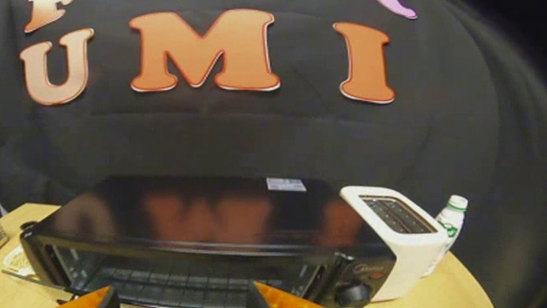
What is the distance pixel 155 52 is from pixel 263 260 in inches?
19.97

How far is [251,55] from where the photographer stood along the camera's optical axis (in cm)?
55.5

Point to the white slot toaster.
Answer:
(396,236)

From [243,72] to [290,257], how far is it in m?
0.44

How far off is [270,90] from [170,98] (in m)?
0.24

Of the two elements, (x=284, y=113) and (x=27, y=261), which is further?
(x=284, y=113)

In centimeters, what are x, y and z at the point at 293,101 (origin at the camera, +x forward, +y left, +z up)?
(59.6, -6.5, 12.6)

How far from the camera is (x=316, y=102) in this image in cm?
60.7

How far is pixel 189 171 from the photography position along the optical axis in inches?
23.40

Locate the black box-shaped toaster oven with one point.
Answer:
(192, 236)

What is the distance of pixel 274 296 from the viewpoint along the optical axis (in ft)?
0.40

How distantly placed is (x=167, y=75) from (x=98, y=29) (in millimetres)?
225

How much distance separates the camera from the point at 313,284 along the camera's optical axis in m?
0.26

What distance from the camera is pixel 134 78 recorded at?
0.52 m

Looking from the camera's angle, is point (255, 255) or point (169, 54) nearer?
point (255, 255)

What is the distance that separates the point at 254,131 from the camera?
0.60 m

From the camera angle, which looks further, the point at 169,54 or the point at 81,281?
the point at 169,54

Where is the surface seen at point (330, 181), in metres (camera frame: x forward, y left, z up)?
(0.662, -0.171, -0.056)

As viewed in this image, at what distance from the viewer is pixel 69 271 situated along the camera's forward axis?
0.21 metres
